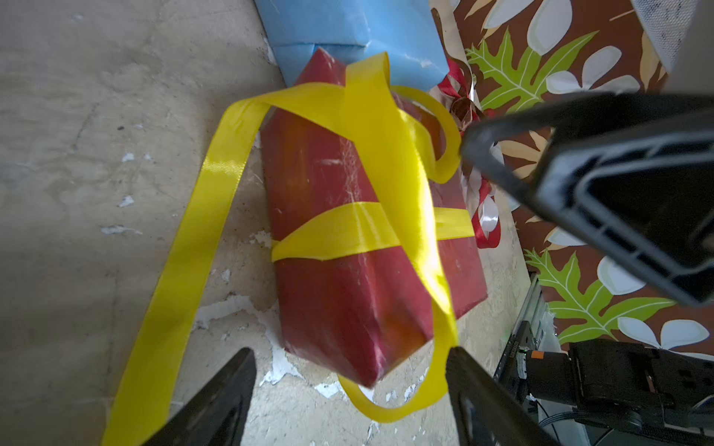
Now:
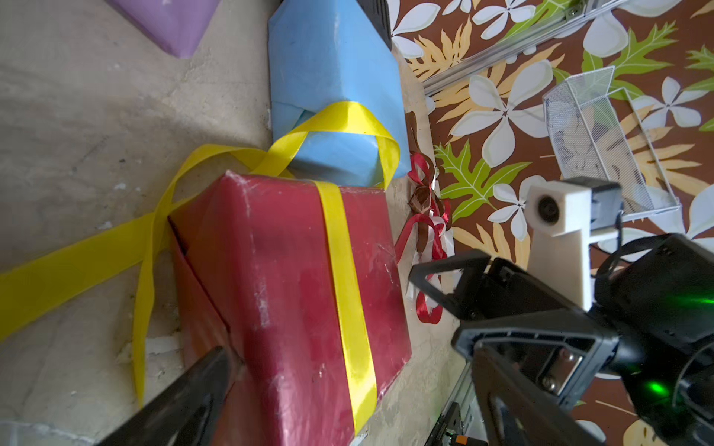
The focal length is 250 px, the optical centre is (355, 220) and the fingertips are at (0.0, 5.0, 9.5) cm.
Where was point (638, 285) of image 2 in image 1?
out of view
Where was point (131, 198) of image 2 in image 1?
[144, 168]
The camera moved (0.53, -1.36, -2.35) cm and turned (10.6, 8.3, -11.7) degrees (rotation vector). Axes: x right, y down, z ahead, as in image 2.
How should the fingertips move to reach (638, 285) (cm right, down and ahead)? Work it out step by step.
Same point in image 1: out of view, so can't triangulate
Depth ≈ 19.3 cm
Right of the camera ≈ 21.9 cm
Down from the camera ≈ 4.7 cm
Offset = (right, down, depth) - fingertips = (21.9, 4.7, 19.3) - (0.0, 5.0, 9.5) = (21.9, -0.3, 9.8) cm
Is that point where the fingertips would close? no
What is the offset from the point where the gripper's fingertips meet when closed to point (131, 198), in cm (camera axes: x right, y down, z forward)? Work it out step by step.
Same point in image 1: (144, 168)
Lens distortion: small
Without the rotation = (144, 168) rotated by (-10.6, -8.3, 11.7) degrees = (96, 161)
Disparity in y = 161 - 198 = -37 px
Pixels from centre = 161 - 220 = -59 px
Depth = (focal length · move down - pixels from centre · move ahead) / disparity = (250 · (-1.36) - (-59) · (-2.35)) / (-37) = (-340 - 138.65) / (-37) = -478.65 / (-37) = 12.9 cm
Right of the camera = (x - centre x) · depth / focal length = (131 - 355) · 12.9 / 250 = -11.6 cm
Down from the camera = (y - centre y) · depth / focal length = (198 - 220) · 12.9 / 250 = -1.1 cm
Offset = (right, down, depth) - fingertips = (-11.6, -1.1, 12.9) - (0.0, 5.0, 9.5) = (-11.6, -6.1, 3.4) cm
Is that point where the fingertips would close? no
